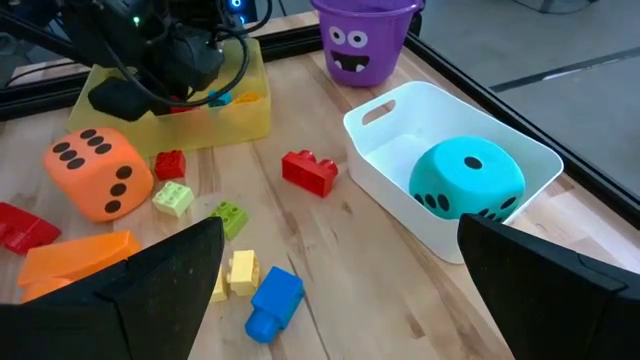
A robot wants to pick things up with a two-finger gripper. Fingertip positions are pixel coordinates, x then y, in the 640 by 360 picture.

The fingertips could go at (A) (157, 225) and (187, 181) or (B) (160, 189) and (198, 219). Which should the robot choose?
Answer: A

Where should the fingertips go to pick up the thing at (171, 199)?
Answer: [[156, 231], [192, 178]]

